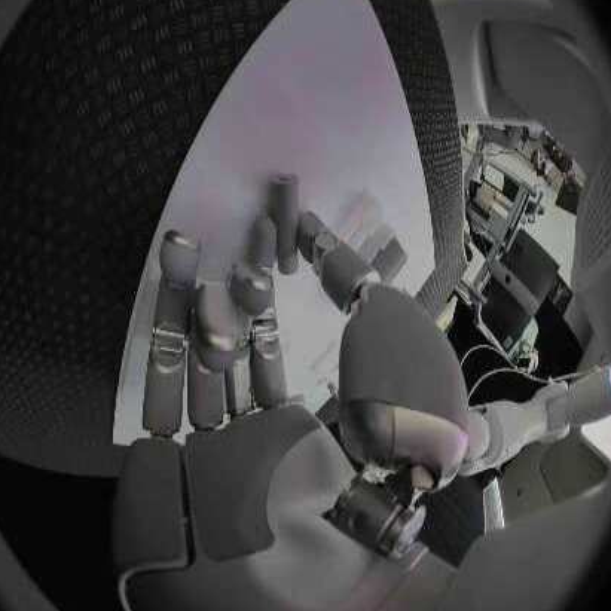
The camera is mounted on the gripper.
Query: depth of point [124, 326]
(in mm) Digits only.
Result: 97
Query: What's the z-distance of point [451, 201] from the camera in mm? Digits only.
Result: 243
Query: Is point [266, 119] nearer the camera than point [411, 259], or is it the reverse?
Result: point [266, 119]
Query: Of the two, point [333, 85] and point [442, 251], which is closest to the camera?
Result: point [333, 85]
